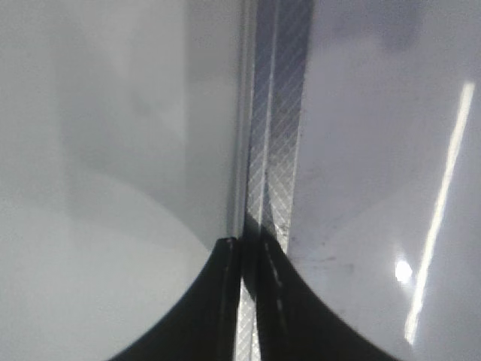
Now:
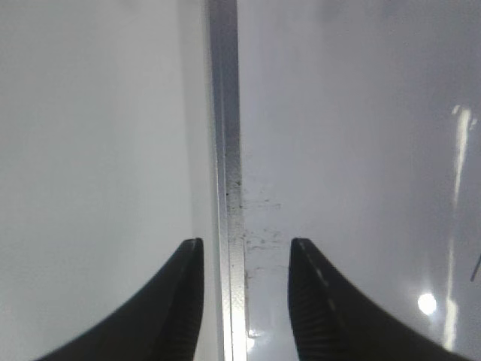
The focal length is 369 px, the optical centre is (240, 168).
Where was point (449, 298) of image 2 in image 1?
out of view
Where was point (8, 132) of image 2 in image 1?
out of view
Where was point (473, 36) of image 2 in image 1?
out of view
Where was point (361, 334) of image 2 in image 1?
on the gripper
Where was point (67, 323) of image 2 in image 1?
out of view
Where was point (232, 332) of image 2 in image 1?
out of view
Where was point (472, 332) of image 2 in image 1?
out of view
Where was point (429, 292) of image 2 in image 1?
out of view
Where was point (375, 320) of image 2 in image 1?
on the gripper
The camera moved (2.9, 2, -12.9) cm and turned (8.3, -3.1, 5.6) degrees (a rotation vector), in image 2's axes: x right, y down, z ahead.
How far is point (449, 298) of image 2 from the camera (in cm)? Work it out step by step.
In image 1: out of view, so can't triangulate
Depth by eye ≈ 30.2 cm
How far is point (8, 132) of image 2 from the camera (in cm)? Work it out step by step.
In image 1: out of view, so can't triangulate
Depth by eye ≈ 21.9 cm
